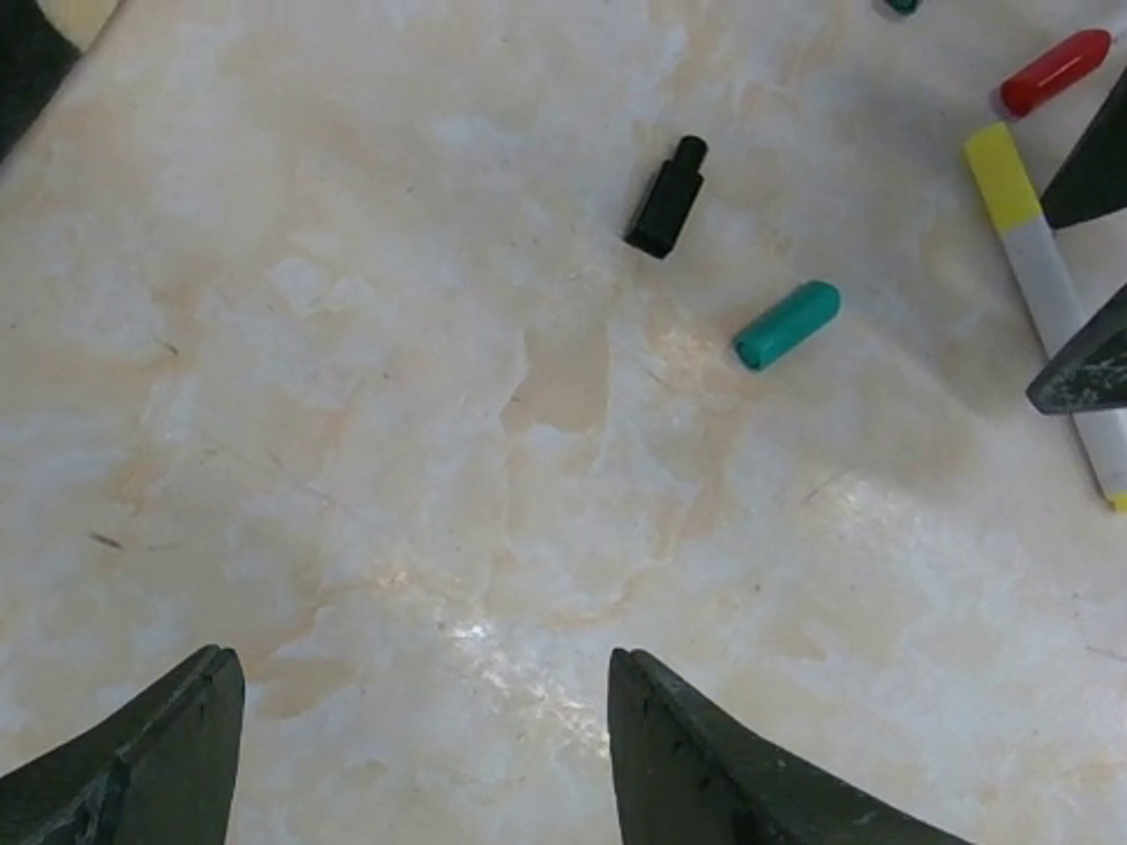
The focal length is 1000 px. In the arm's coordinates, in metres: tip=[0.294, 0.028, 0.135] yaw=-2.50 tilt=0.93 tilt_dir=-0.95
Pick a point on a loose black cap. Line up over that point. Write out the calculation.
Loose black cap: at (666, 197)
Spot straight below the gripper: (410, 650)
Gap right in the image ≈ 0.072 m
Gap up in the image ≈ 0.128 m
Image right, in the arm's axes = (cos(yaw), sin(yaw)) = (cos(-2.50), sin(-2.50)) = (-0.801, -0.598)
Image up, in the arm's axes = (-sin(yaw), cos(yaw)) = (0.598, -0.801)
Move = gap right · image right + gap up · image up = 0.072 · (-0.801, -0.598) + 0.128 · (0.598, -0.801) = (0.019, -0.146) m
Goal = tip + move = (0.294, 0.028) + (0.019, -0.146) = (0.313, -0.118) m
Length of the move = √(0.019² + (-0.146)²) = 0.147 m
Lined up before the move (within 0.02 m)? 0.147 ≥ 0.02, so no
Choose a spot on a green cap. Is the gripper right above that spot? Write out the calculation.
Green cap: at (786, 326)
Spot straight below the gripper: (410, 650)
Gap right in the image ≈ 0.107 m
Gap up in the image ≈ 0.092 m
Image right, in the arm's axes = (cos(yaw), sin(yaw)) = (cos(-2.50), sin(-2.50)) = (-0.801, -0.598)
Image up, in the arm's axes = (-sin(yaw), cos(yaw)) = (0.598, -0.801)
Move = gap right · image right + gap up · image up = 0.107 · (-0.801, -0.598) + 0.092 · (0.598, -0.801) = (-0.031, -0.138) m
Goal = tip + move = (0.294, 0.028) + (-0.031, -0.138) = (0.263, -0.110) m
Length of the move = √((-0.031)² + (-0.138)²) = 0.141 m
Lined up (within 0.02 m)? 0.141 ≥ 0.02, so no
